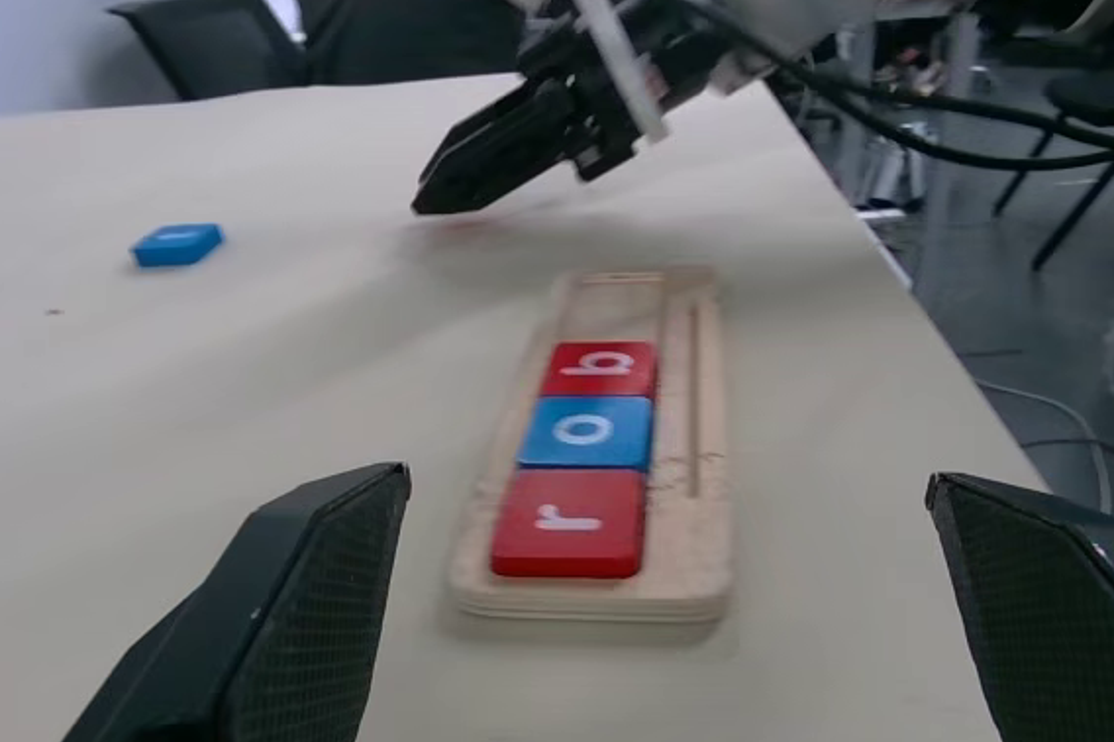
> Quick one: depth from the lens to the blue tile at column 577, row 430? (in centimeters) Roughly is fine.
About 20 cm.
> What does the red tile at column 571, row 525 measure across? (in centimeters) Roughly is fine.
The red tile at column 571, row 525: about 3 cm.
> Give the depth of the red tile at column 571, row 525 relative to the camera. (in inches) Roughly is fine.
Around 7 in.
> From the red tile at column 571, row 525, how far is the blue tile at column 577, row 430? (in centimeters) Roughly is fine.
Straight line: 4 cm.
